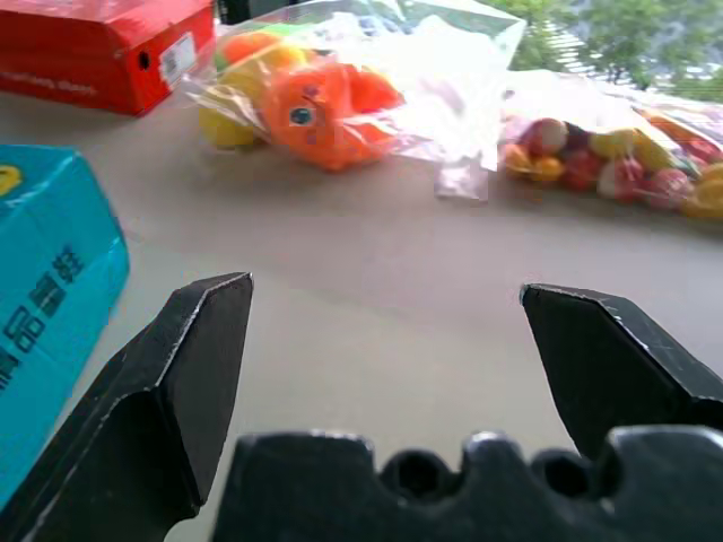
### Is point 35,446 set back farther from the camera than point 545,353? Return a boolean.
true

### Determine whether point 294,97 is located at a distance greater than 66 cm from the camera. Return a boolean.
false

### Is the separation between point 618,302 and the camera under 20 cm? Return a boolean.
true

